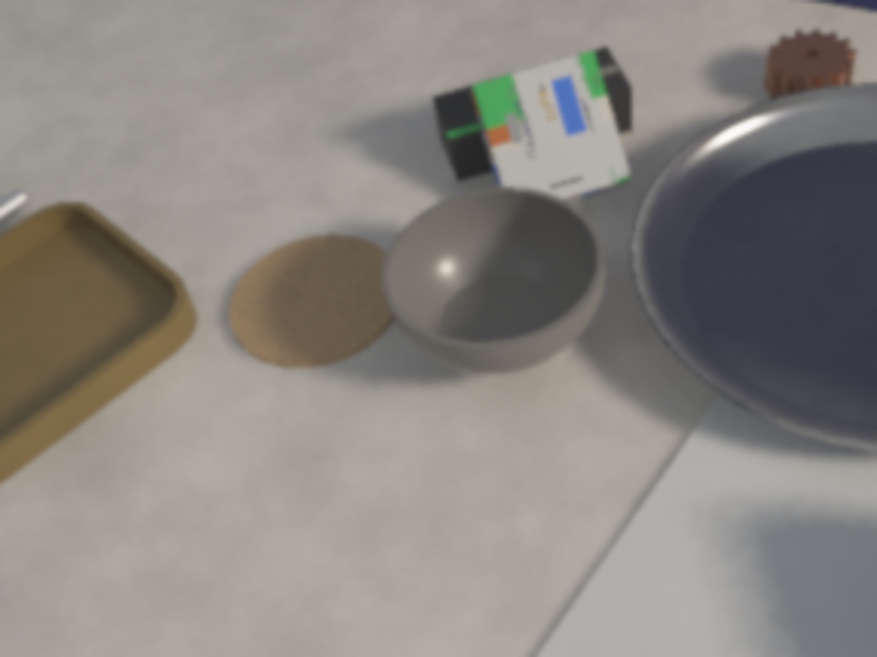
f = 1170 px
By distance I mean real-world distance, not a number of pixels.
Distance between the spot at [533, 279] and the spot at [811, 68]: 20.0 centimeters
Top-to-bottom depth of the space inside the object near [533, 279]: 3.9 centimeters
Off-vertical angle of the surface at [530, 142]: 51°
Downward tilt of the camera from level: 47°
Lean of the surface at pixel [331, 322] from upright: 90°
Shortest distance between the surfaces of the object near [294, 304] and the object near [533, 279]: 1.9 centimeters
